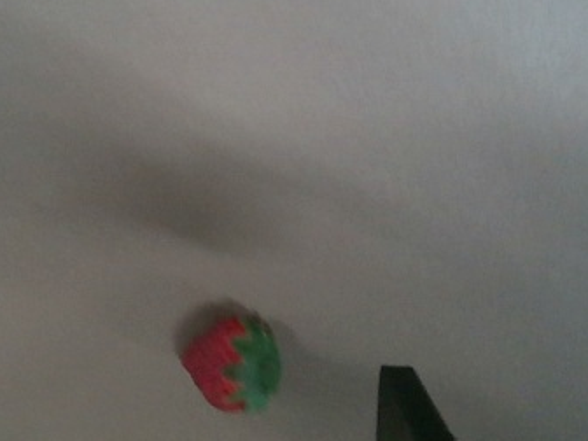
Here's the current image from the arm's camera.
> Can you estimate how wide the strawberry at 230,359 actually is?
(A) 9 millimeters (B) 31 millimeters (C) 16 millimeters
B
